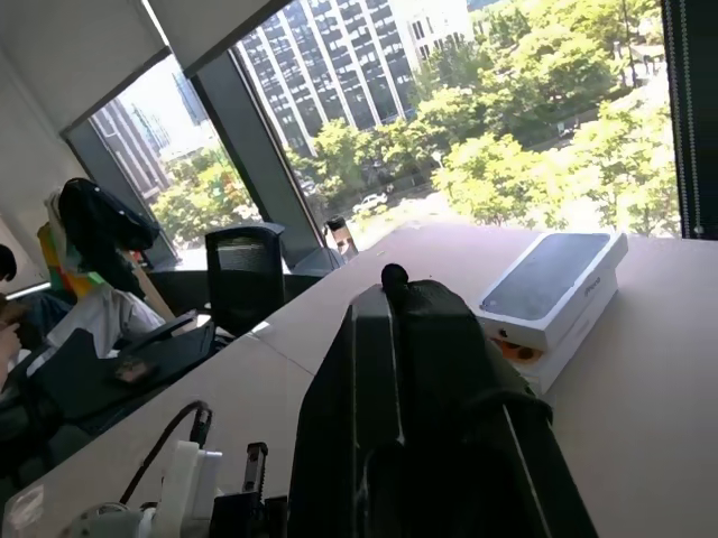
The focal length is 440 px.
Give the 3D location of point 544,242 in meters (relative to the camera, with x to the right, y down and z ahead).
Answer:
(0.208, -0.029, 0.492)

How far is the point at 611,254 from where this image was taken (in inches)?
17.12

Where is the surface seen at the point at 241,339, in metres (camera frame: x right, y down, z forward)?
(-0.197, 0.121, 0.775)

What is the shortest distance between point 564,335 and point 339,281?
47.2 centimetres

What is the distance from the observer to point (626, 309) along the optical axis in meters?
0.437

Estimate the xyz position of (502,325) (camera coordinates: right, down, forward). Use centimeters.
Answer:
(12.9, 5.0, 39.4)

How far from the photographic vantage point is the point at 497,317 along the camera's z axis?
0.399 meters

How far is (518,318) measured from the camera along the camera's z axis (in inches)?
15.19

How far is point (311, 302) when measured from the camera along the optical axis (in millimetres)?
789

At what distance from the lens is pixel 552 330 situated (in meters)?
0.369

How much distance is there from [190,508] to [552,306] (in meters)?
0.311

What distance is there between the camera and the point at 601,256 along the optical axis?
42.2 cm

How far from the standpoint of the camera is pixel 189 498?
0.750 ft

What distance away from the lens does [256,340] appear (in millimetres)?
749
